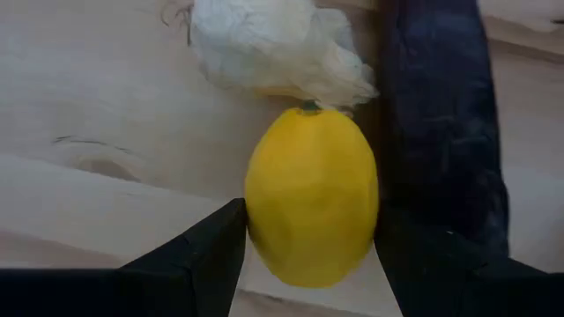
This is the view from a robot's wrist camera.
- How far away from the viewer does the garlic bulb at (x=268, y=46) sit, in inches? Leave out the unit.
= 3.3
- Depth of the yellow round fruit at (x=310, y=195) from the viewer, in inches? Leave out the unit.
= 3.4
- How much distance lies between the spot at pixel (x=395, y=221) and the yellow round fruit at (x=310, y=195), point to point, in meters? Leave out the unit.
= 0.027
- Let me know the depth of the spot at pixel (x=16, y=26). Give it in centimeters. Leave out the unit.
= 11.6
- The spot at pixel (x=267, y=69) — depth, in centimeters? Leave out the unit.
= 8.9
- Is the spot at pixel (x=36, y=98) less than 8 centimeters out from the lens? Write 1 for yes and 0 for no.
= 0
